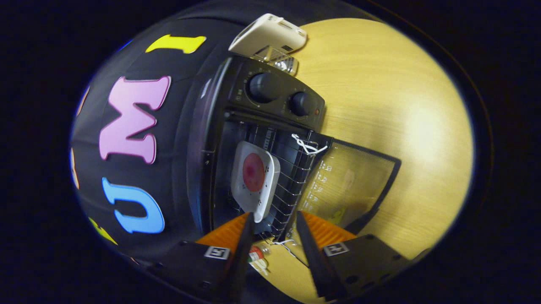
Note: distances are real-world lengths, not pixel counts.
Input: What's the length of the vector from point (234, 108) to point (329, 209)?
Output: The distance from point (234, 108) to point (329, 209) is 21.4 centimeters.
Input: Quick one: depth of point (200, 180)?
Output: The z-distance from the camera to point (200, 180) is 11.3 centimeters.
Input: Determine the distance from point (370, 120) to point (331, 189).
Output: The actual distance between point (370, 120) and point (331, 189) is close to 14.3 centimeters.
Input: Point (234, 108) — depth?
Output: Point (234, 108) has a depth from the camera of 11.6 centimeters.
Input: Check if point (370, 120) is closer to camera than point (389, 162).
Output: No
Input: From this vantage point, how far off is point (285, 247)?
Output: Seen from the camera, point (285, 247) lies at a depth of 22.8 centimeters.
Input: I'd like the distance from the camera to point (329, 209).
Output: Measured from the camera, point (329, 209) is 19.3 centimeters away.
